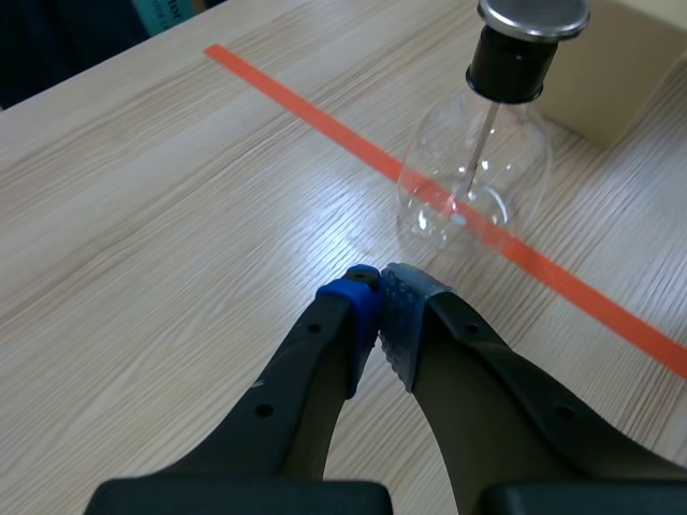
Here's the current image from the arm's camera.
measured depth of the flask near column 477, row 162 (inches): 9
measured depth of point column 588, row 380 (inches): 10
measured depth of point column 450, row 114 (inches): 9
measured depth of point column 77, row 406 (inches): 10
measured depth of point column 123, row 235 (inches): 12
